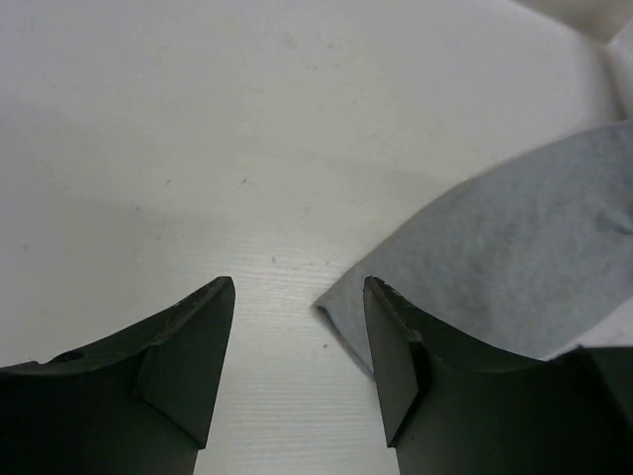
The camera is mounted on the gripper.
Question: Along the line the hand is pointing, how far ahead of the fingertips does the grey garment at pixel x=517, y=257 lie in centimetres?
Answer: 15.3 cm.

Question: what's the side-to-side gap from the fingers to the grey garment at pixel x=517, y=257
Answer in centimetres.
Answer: Right 21.6 cm.

